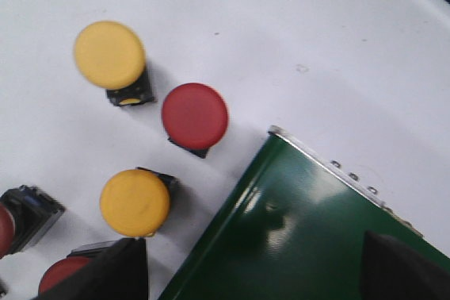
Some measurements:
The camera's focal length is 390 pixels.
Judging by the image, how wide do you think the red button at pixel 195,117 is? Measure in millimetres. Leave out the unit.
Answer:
39
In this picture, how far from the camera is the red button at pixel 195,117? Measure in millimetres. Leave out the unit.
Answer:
222
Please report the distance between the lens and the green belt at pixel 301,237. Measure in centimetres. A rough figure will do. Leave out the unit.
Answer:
23
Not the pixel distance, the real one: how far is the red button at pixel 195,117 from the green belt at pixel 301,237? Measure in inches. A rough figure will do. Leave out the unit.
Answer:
4
